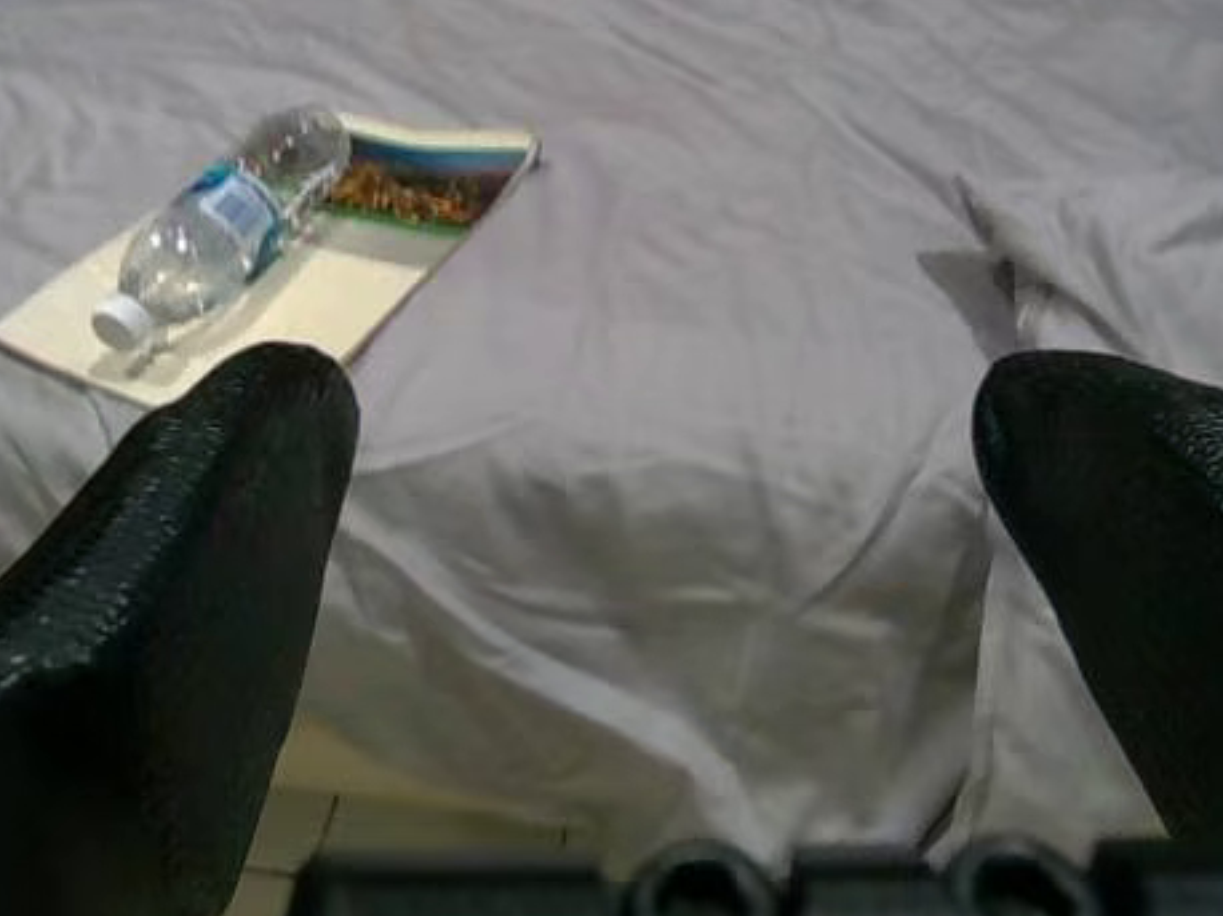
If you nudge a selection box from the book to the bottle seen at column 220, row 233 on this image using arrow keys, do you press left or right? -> left
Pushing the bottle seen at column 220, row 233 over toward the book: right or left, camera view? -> right
